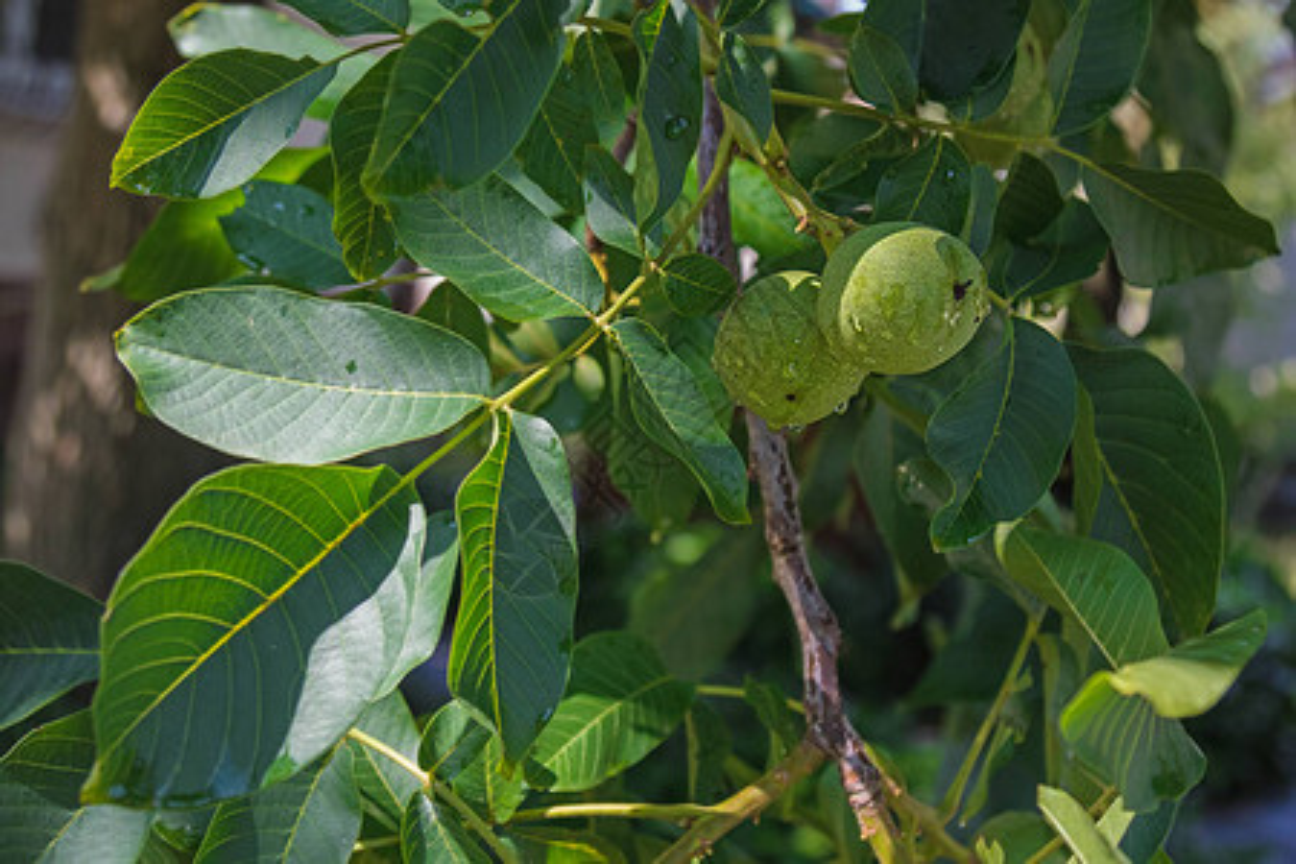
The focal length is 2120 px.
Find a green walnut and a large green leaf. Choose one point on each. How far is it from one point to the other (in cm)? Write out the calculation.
Green walnut: pixel (902, 298), depth ~ 57.3 cm
Large green leaf: pixel (298, 372), depth ~ 57.0 cm
Gap across the image ~ 16.5 cm
Depth gap = 57.3 - 57.0 = 0.3 cm
Total distance = sqrt(gap across the image**2 + depth gap**2) = sqrt(16.5**2 + 0.3**2) = 16.5 cm
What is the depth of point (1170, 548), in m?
0.69
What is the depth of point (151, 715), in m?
0.52
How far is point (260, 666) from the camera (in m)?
0.53
